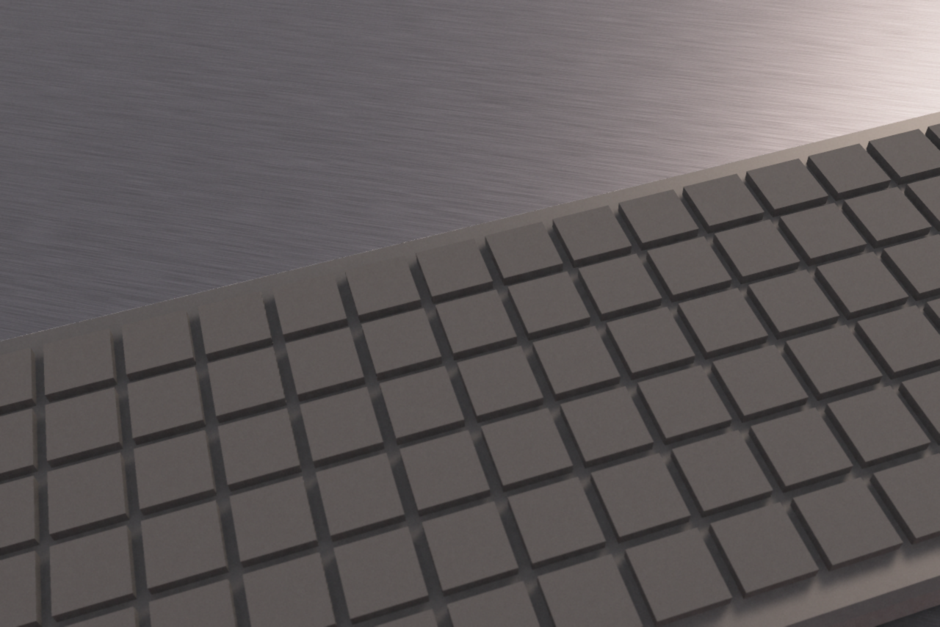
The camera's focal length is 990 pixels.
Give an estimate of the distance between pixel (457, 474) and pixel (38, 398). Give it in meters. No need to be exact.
0.10 m

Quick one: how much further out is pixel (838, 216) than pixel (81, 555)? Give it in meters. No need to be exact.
0.05 m

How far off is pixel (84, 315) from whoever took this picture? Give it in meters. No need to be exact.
0.27 m

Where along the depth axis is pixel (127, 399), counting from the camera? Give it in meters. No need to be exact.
0.24 m

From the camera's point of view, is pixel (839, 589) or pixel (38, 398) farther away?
pixel (38, 398)

